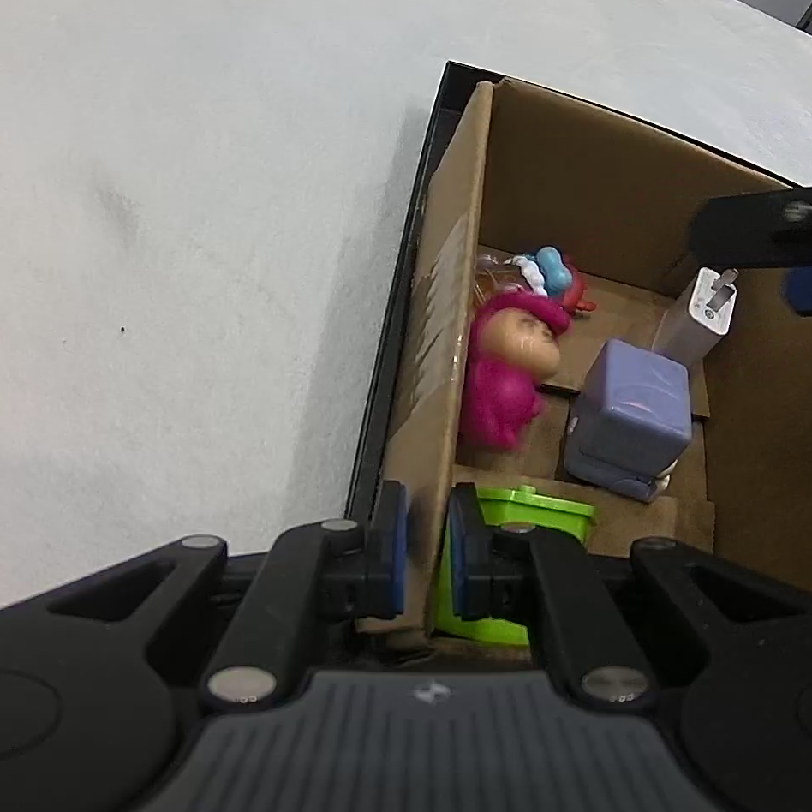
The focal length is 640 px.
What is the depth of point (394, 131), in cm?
33.8
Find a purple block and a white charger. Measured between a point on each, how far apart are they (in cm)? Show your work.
Purple block: at (629, 429), depth: about 22.1 cm
White charger: at (695, 320), depth: about 24.6 cm
Difference across the image: about 5.5 cm
Depth difference = 24.6 - 22.1 = 2.5 cm
Total distance = sqrt(difference across the image^2 + depth difference^2) = sqrt(5.5^2 + 2.5^2) = 6.0 cm
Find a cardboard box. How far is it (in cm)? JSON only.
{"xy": [538, 166], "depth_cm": 25.1}
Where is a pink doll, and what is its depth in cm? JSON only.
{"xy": [514, 332], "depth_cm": 22.9}
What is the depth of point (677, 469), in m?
0.26
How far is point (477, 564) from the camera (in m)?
0.10
